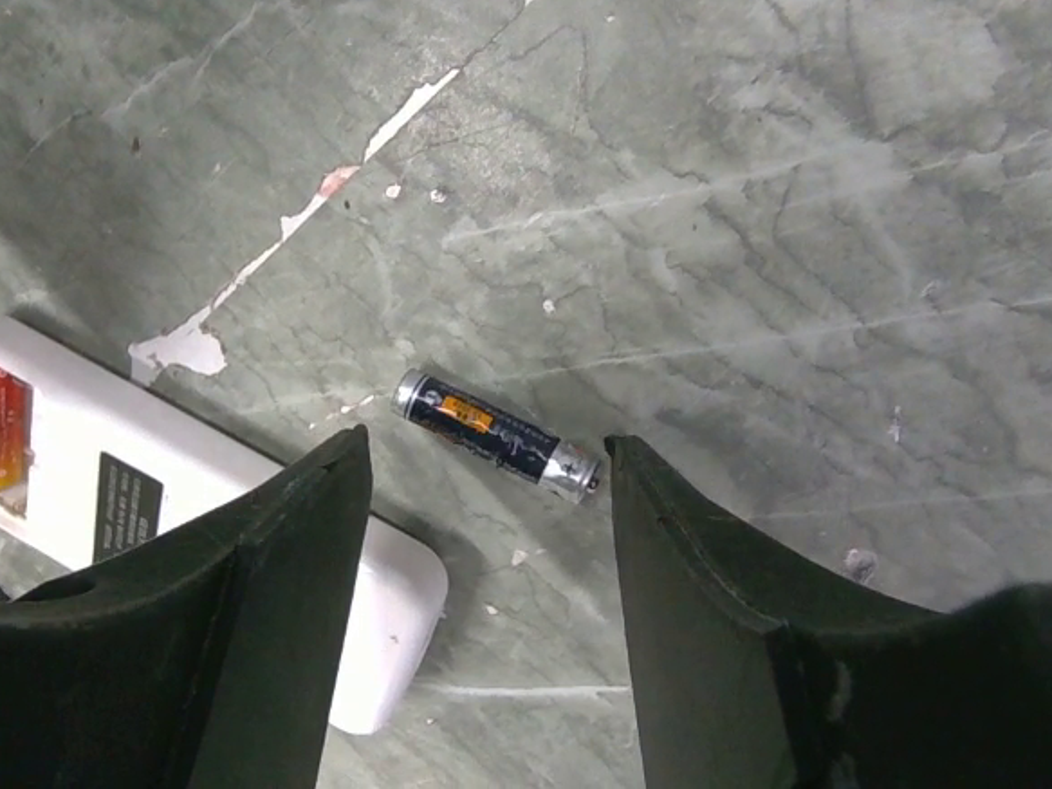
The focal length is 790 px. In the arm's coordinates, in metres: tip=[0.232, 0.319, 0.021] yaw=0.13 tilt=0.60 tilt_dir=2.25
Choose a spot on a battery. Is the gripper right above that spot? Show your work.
Battery: at (497, 436)
Going straight down, the gripper lands at: (491, 445)
Gap right in the image: about 0.001 m
Gap up in the image: about 0.003 m
Image right, in the arm's axes = (cos(yaw), sin(yaw)) = (cos(0.13), sin(0.13)) = (0.992, 0.130)
Image up, in the arm's axes = (-sin(yaw), cos(yaw)) = (-0.130, 0.992)
Move = gap right * image right + gap up * image up = 0.001 * (0.992, 0.130) + 0.003 * (-0.130, 0.992) = (0.001, 0.003) m
Goal = tip + move = (0.232, 0.319) + (0.001, 0.003) = (0.233, 0.322) m
Distance to move = sqrt(0.001^2 + 0.003^2) = 0.003 m
Lined up (within 0.02 m)? 0.003 < 0.02, so yes
